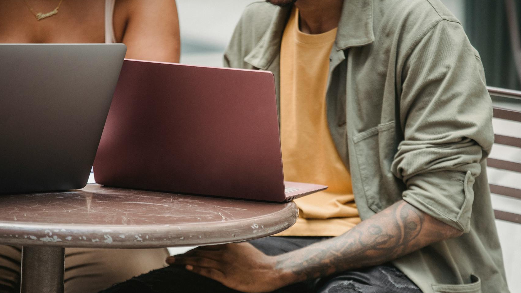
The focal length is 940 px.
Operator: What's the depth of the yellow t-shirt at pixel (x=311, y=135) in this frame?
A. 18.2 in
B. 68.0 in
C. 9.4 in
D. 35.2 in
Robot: B
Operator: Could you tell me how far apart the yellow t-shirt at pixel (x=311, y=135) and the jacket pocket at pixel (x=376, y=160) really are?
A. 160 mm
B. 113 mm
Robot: A
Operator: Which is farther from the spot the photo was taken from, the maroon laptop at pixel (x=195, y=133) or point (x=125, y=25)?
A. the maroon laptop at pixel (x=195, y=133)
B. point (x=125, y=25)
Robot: B
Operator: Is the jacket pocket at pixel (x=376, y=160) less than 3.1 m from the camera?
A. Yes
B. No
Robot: A
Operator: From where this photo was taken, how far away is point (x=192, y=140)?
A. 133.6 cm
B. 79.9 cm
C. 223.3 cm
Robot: A
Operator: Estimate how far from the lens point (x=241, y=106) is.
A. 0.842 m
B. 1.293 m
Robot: B
